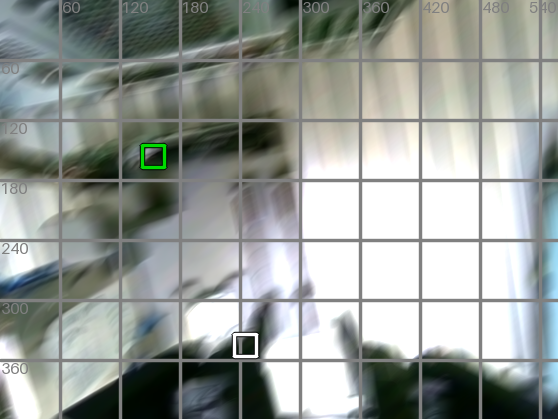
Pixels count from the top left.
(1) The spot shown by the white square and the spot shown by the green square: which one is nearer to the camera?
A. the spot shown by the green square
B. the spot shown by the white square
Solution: B
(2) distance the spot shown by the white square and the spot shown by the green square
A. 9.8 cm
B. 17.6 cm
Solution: B
